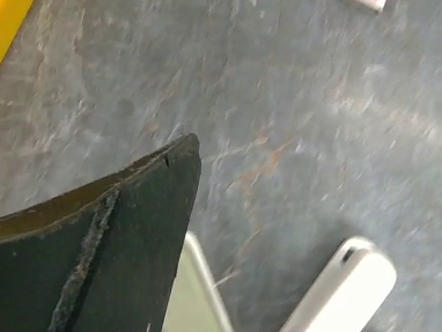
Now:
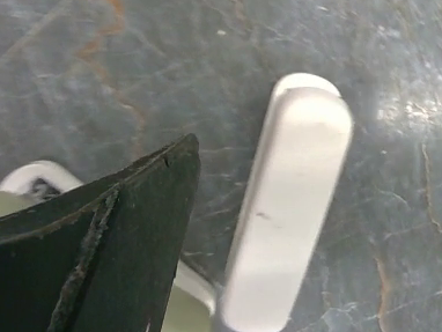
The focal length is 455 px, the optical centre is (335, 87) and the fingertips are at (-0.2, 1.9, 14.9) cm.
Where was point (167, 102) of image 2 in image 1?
[277, 225]
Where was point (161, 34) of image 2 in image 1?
[292, 184]
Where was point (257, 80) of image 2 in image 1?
[334, 233]
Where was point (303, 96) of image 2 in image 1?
[368, 255]
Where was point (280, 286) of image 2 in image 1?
out of view
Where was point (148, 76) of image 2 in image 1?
[273, 205]
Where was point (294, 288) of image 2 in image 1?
out of view
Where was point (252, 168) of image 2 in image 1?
[309, 290]
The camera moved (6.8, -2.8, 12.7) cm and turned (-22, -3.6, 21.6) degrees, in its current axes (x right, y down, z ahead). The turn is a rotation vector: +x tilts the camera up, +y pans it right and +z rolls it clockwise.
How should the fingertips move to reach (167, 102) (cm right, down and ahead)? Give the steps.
In image 1: (277, 225)
Lens distortion: small
Corrected for the turn = (277, 225) rotated by (22, 3.6, -21.6) degrees = (328, 56)
Parallax in x = 328 - 167 = 161 px
Pixels from centre = 328 - 335 = -7 px
Depth = (focal length * move right - pixels from centre * move ahead) / parallax = (455 * 6.8 - (-7) * 12.7) / 161 = (3094 - (-88.9)) / 161 = 3182.9 / 161 = 19.8 cm
Right of the camera = (x - centre x) * depth / focal length = (167 - 335) * 19.8 / 455 = -7.3 cm
Down from the camera = (y - centre y) * depth / focal length = (102 - 87) * 19.8 / 455 = 0.7 cm
Offset = (right, down, depth) - fingertips = (-7.3, 0.7, 19.8) - (-0.2, 1.9, 14.9) = (-7.1, -1.2, 4.9) cm
Between the fingers? no
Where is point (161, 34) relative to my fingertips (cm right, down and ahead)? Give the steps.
In image 1: (292, 184)
Lens distortion: small
Corrected for the turn = (292, 184) rotated by (22, 3.6, -21.6) degrees = (326, 15)
Parallax in x = 326 - 161 = 165 px
Pixels from centre = 326 - 335 = -9 px
Depth = (focal length * move right - pixels from centre * move ahead) / parallax = (455 * 6.8 - (-9) * 12.7) / 165 = (3094 - (-114.3)) / 165 = 3208.3 / 165 = 19.4 cm
Right of the camera = (x - centre x) * depth / focal length = (161 - 335) * 19.4 / 455 = -7.4 cm
Down from the camera = (y - centre y) * depth / focal length = (34 - 87) * 19.4 / 455 = -2.3 cm
Offset = (right, down, depth) - fingertips = (-7.4, -2.3, 19.4) - (-0.2, 1.9, 14.9) = (-7.2, -4.2, 4.5) cm
Between the fingers? no
